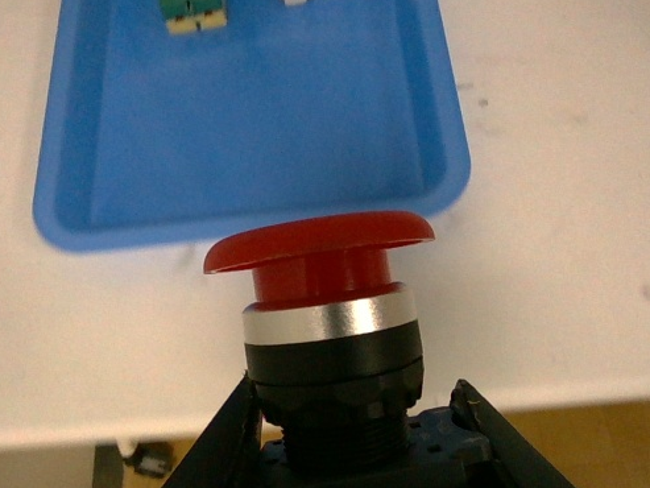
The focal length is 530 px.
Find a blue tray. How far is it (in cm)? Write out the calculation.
Position in the image: (318, 107)
Opposite edges: (49, 96), (455, 96)
Size in the image = 455 - 49 = 406 px
Actual size ≈ 24.5 cm
Depth = focal length * actual size / size in the image = 530 * 24.5 / 406 = 32.0 cm
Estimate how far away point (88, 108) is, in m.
0.34
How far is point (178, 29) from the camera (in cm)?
35.2
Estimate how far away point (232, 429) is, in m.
0.08
